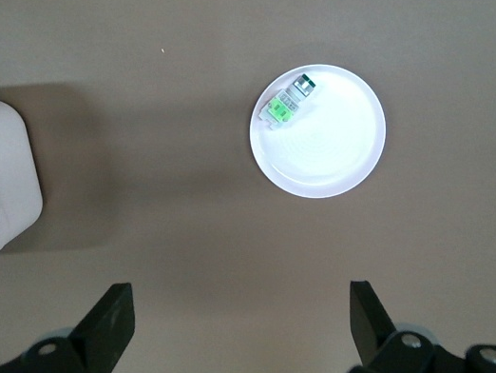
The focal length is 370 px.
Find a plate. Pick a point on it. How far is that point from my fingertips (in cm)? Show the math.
Where the fingertips would meet: at (242, 288), depth: about 16.4 cm
Plate: at (319, 155), depth: about 51.9 cm
Forward = object depth - fingertip depth = 51.9 - 16.4 = 35.5 cm
Right of the fingertips: about 8.6 cm
Down from the fingertips: about -5.9 cm
Straight-line distance = sqrt(forward^2 + right^2 + down^2) = sqrt(35.5^2 + 8.6^2 + (-5.9)^2) = 37.0 cm
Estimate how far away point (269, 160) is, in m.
0.521
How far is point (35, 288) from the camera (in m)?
0.597
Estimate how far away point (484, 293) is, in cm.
55.6
